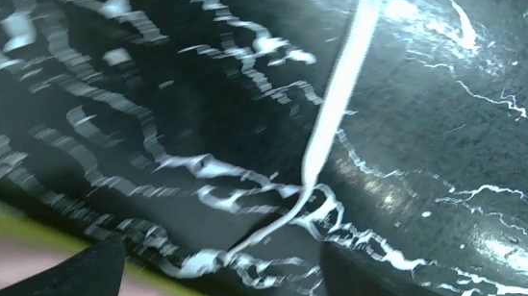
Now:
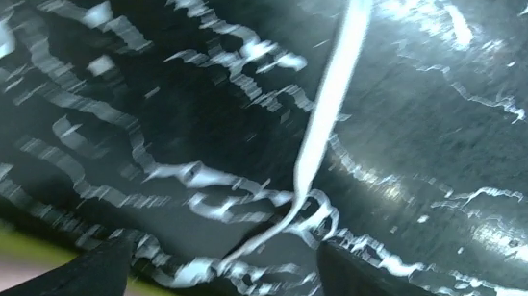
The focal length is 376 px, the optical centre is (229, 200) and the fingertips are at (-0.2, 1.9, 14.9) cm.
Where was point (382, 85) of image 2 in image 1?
[390, 80]
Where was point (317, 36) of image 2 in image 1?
[328, 31]
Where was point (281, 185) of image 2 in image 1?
[288, 178]
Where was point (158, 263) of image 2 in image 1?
[165, 253]
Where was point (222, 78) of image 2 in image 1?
[234, 71]
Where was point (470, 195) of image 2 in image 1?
[473, 191]
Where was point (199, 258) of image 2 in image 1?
[206, 249]
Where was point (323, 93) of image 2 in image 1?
[332, 88]
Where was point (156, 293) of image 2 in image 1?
[162, 282]
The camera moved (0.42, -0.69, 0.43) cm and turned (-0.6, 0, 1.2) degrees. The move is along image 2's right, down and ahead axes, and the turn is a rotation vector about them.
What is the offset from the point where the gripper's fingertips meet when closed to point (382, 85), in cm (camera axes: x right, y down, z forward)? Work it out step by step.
Same point in image 1: (390, 80)
Lens distortion: small
With the camera's turn undone = (390, 80) rotated by (0.6, 0, -1.2) degrees = (388, 72)
Disparity in y = 72 - 85 = -13 px
Pixels from centre = 72 - 200 = -128 px
Depth = (focal length * move down - pixels from centre * move ahead) / disparity = (376 * (-0.69) - (-128) * 0.43) / (-13) = (-259.44 - (-55.04)) / (-13) = -204.4 / (-13) = 15.7 cm
Right of the camera = (x - centre x) * depth / focal length = (382 - 229) * 15.7 / 376 = 6.4 cm
Down from the camera = (y - centre y) * depth / focal length = (85 - 200) * 15.7 / 376 = -4.8 cm
Offset = (right, down, depth) - fingertips = (6.4, -4.8, 15.7) - (-0.2, 1.9, 14.9) = (6.6, -6.7, 0.8) cm
Between the fingers? no
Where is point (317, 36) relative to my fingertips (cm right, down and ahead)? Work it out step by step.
Same point in image 1: (328, 31)
Lens distortion: small
With the camera's turn undone = (328, 31) rotated by (0.6, 0, -1.2) degrees = (325, 24)
Disparity in y = 24 - 36 = -12 px
Pixels from centre = 24 - 200 = -176 px
Depth = (focal length * move down - pixels from centre * move ahead) / disparity = (376 * (-0.69) - (-176) * 0.43) / (-12) = (-259.44 - (-75.68)) / (-12) = -183.76 / (-12) = 15.3 cm
Right of the camera = (x - centre x) * depth / focal length = (317 - 229) * 15.3 / 376 = 3.6 cm
Down from the camera = (y - centre y) * depth / focal length = (36 - 200) * 15.3 / 376 = -6.7 cm
Offset = (right, down, depth) - fingertips = (3.6, -6.7, 15.3) - (-0.2, 1.9, 14.9) = (3.8, -8.6, 0.4) cm
Between the fingers? no
